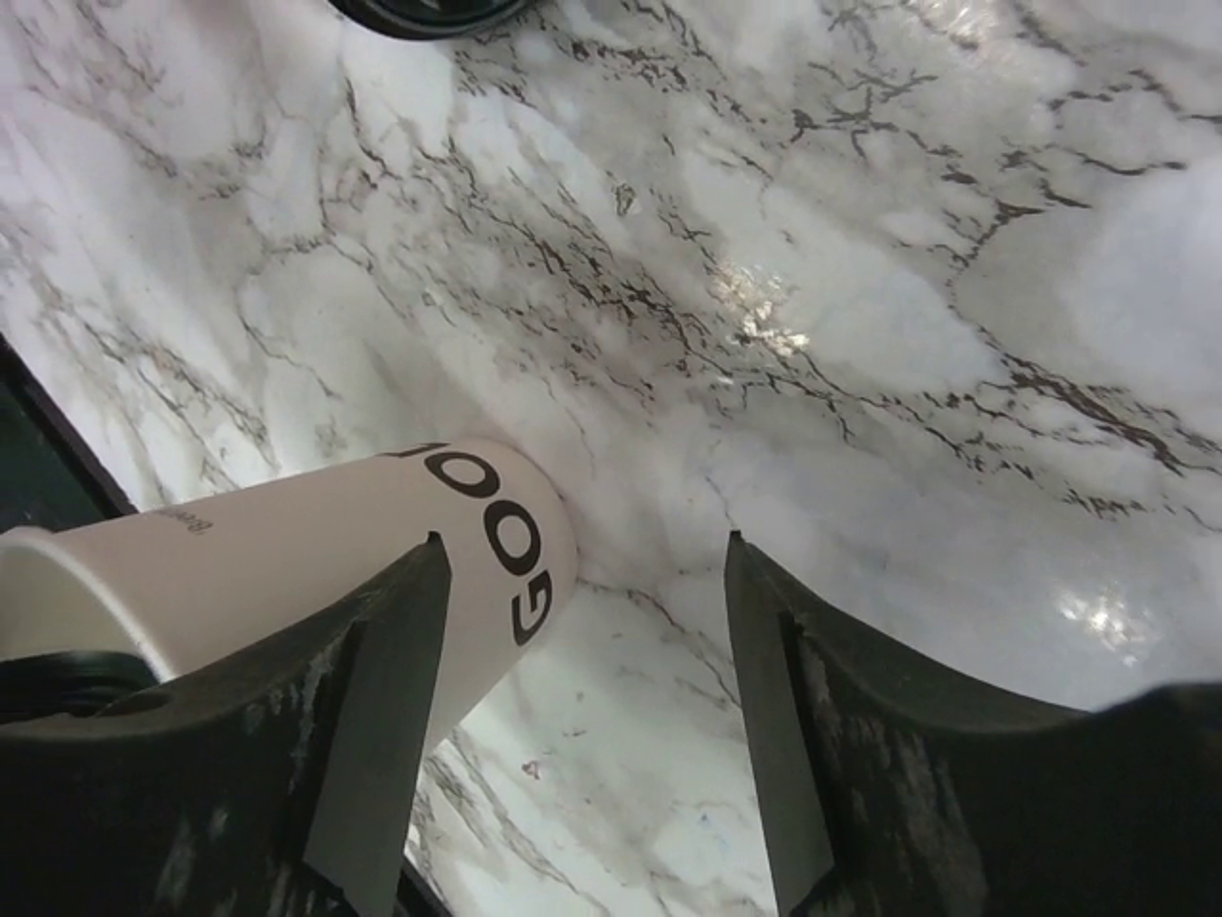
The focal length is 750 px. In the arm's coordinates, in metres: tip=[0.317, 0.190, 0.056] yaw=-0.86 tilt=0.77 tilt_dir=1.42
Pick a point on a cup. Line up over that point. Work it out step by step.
Cup: at (184, 583)
Going straight down, the gripper lands at: (687, 494)
Gap right in the image ≈ -0.039 m
Gap up in the image ≈ 0.010 m, ignoring height (the point only appears below the landing spot because of the viewpoint)
Image right, in the arm's axes = (cos(yaw), sin(yaw)) = (cos(-0.86), sin(-0.86)) = (0.652, -0.758)
Image up, in the arm's axes = (-sin(yaw), cos(yaw)) = (0.758, 0.652)
Move = gap right * image right + gap up * image up = -0.039 * (0.652, -0.758) + 0.010 * (0.758, 0.652) = (-0.018, 0.036) m
Target = tip + move = (0.317, 0.190) + (-0.018, 0.036) = (0.299, 0.226) m
Length of the move = sqrt((-0.018)^2 + 0.036^2) = 0.040 m
Lined up before the move (within 0.02 m)? 0.040 >= 0.02, so no
